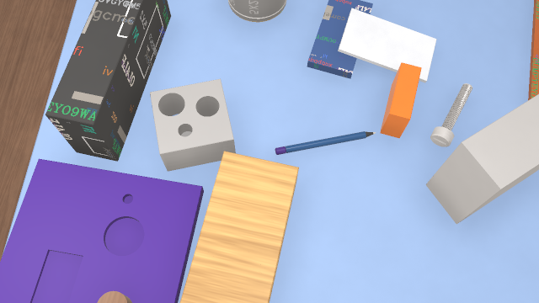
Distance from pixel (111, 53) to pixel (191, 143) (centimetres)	11.9
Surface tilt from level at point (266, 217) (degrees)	0
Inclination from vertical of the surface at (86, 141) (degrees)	0
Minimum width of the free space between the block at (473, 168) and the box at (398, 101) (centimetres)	5.9
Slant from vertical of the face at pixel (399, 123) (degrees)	0
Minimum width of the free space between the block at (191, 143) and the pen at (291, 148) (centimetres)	4.4
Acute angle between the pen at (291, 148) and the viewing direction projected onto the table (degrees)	77
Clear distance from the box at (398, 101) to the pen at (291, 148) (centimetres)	0.6
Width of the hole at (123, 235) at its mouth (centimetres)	4.1
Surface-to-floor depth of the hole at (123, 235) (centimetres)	0.6
